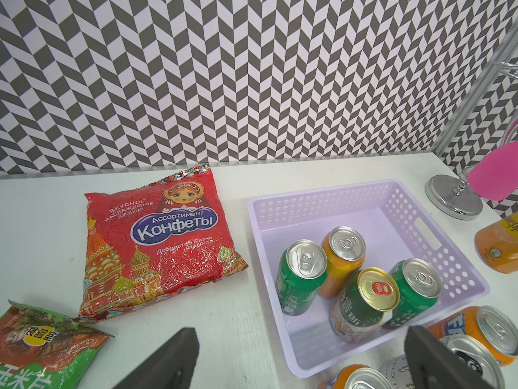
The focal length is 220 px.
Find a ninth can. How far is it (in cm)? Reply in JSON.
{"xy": [301, 276], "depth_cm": 27.5}
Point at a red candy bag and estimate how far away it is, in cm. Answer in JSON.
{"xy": [159, 239], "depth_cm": 33.2}
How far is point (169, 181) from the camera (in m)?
0.448
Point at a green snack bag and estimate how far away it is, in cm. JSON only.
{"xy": [36, 350], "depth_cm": 24.2}
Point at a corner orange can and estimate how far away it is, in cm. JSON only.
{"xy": [482, 323], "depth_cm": 27.1}
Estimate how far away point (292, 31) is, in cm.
42.1
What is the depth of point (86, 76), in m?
0.371
